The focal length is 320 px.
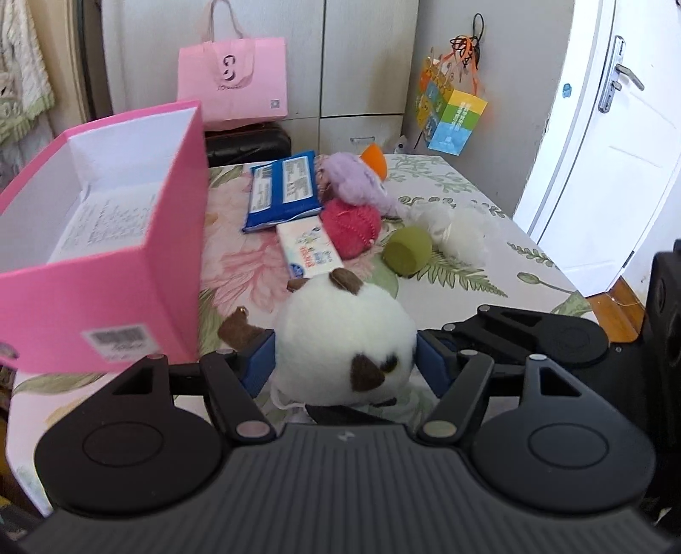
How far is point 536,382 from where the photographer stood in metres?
0.072

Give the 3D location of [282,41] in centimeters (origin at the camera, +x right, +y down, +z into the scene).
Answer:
(-17.6, -63.5, 73.6)

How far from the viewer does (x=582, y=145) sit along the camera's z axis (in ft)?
1.937

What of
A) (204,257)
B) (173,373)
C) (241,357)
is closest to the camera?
(173,373)

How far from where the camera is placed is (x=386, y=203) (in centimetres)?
32.3

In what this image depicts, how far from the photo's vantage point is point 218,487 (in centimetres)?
4.1

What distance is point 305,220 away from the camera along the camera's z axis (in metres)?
0.300

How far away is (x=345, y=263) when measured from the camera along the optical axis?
0.292m

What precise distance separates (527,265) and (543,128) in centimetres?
46.5

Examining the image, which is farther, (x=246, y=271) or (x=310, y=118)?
(x=310, y=118)

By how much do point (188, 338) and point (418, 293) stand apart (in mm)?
188

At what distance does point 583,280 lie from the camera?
1.037 meters

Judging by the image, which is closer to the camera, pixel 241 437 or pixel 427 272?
pixel 241 437

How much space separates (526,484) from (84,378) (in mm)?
270

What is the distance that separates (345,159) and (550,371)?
25.0 cm

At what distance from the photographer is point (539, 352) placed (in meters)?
0.132

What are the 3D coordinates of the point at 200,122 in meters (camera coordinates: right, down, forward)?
(-0.166, -0.162, 0.316)

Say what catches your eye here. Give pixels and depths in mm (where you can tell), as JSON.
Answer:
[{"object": "pink bag", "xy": [232, 81], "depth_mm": 741}, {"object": "colourful bag", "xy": [453, 117], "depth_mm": 733}, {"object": "white door", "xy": [617, 141]}, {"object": "black case", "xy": [248, 144], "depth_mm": 805}]
